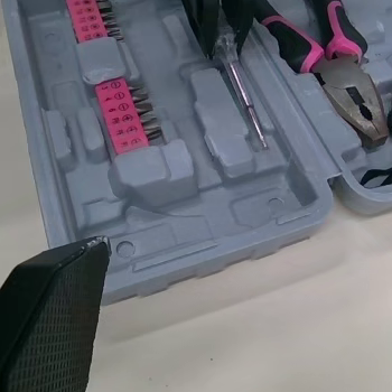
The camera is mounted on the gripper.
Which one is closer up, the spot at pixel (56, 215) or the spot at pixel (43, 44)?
the spot at pixel (56, 215)
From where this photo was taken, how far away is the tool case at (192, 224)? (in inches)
Its depth is about 7.8 in.
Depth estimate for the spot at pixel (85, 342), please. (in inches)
Around 3.4 in.
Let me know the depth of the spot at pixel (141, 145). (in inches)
About 8.2 in from the camera.
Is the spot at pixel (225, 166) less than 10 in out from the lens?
Yes
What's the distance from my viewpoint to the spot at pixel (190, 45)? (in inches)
Somewhere near 9.9 in.
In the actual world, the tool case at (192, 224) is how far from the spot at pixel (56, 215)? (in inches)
About 2.3 in apart.
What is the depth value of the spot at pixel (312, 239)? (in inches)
Estimated at 7.9 in.
